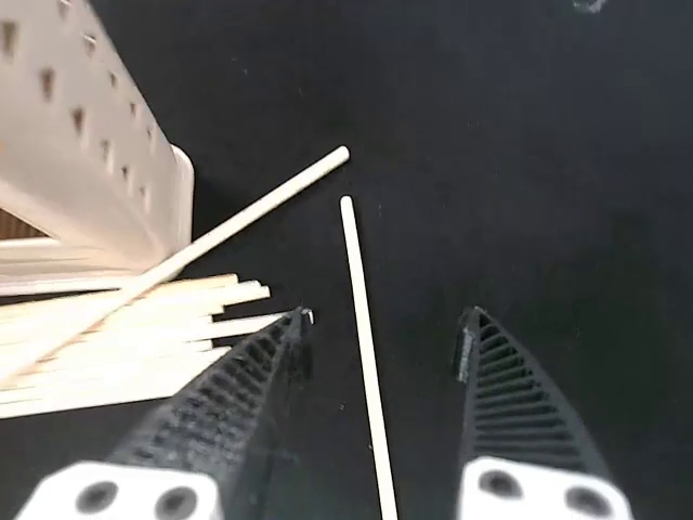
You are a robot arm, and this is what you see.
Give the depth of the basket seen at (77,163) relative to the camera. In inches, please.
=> 5.4in
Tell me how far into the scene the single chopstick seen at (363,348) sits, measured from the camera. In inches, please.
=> 8.3in
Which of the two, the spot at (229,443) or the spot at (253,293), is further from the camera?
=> the spot at (253,293)
